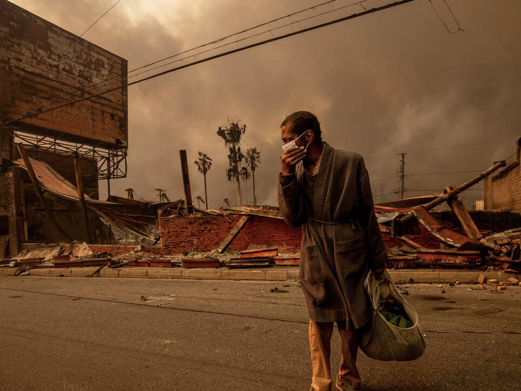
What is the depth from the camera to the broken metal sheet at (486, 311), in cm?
372.2
